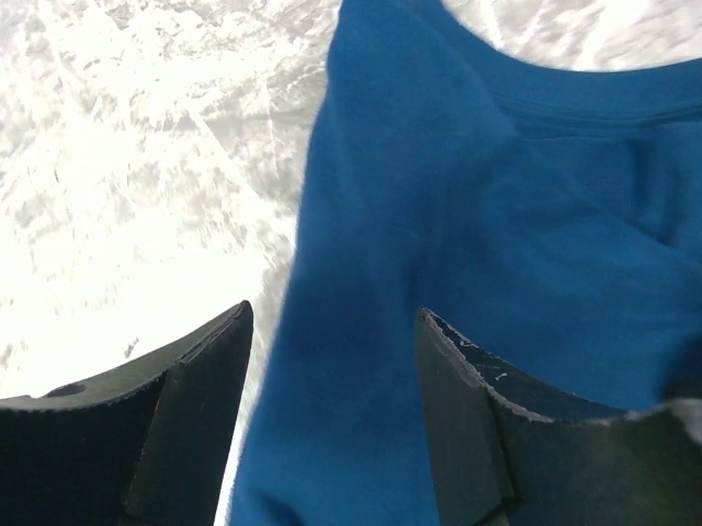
Which is more close to camera, the point at 238,30 or the point at 555,460?
Answer:
The point at 555,460.
From the camera's point of view, is the point at 268,424 more than 0.091 m away?
Answer:
Yes.
how far between the point at 268,424 and the point at 681,204
No need to be exact.
Answer:
About 0.22 m.
distance camera the point at 681,204
No need to be exact.
Answer:
About 0.20 m.
What's the depth of the point at 459,75 in this frame? No need to be exact.
Answer:
About 0.19 m.
